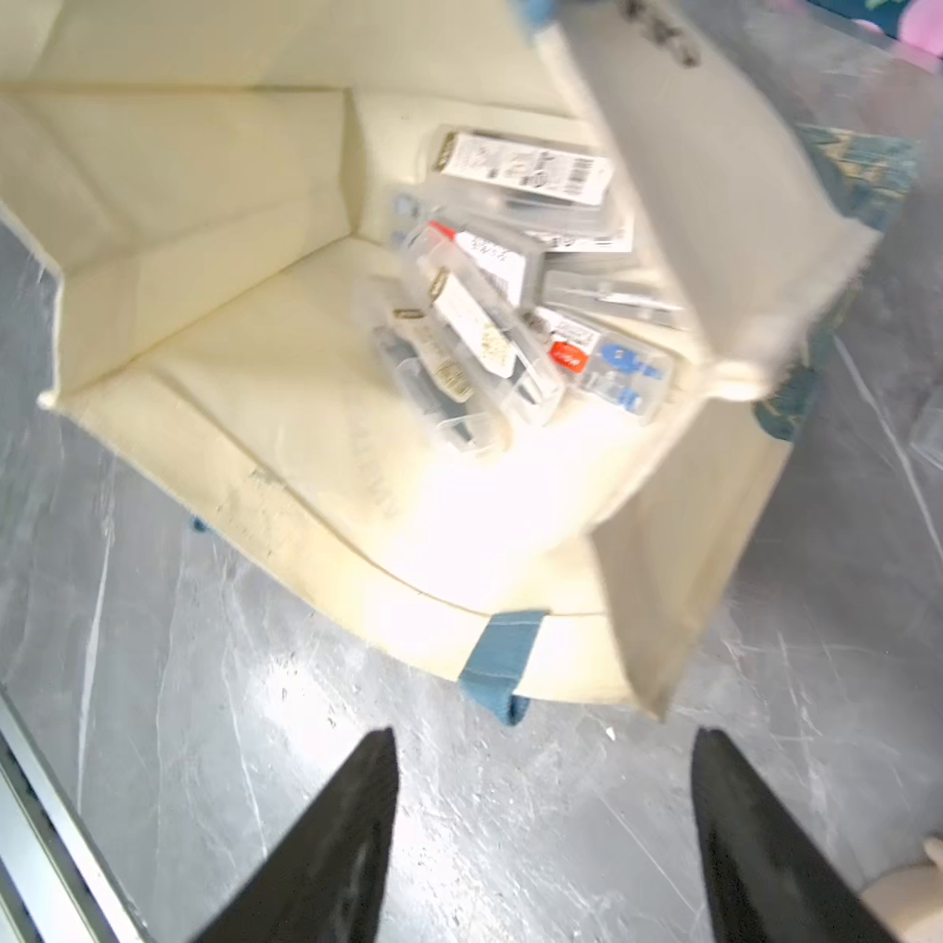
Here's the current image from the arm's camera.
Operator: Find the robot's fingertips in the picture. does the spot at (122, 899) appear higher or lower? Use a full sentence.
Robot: The spot at (122, 899) is lower in the picture.
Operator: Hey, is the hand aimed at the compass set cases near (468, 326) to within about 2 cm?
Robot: No.
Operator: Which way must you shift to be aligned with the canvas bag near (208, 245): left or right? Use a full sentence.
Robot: From the hand's current position, the canvas bag near (208, 245) is to the left.
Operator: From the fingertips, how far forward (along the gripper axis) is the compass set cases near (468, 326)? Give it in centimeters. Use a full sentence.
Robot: The along-axis distance from the fingertips to the compass set cases near (468, 326) works out to 23.7 cm.
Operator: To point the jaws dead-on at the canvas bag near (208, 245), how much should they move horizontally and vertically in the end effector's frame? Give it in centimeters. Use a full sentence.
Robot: The in-plane displacement from the gripper axis to the canvas bag near (208, 245) amounts to 13.9 cm to the left and 6.4 cm up.
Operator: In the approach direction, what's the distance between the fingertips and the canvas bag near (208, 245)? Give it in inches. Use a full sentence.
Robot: The remaining forward travel before the fingers are even with the canvas bag near (208, 245) is 7.1 in.
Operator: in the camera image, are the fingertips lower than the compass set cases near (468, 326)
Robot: Yes.
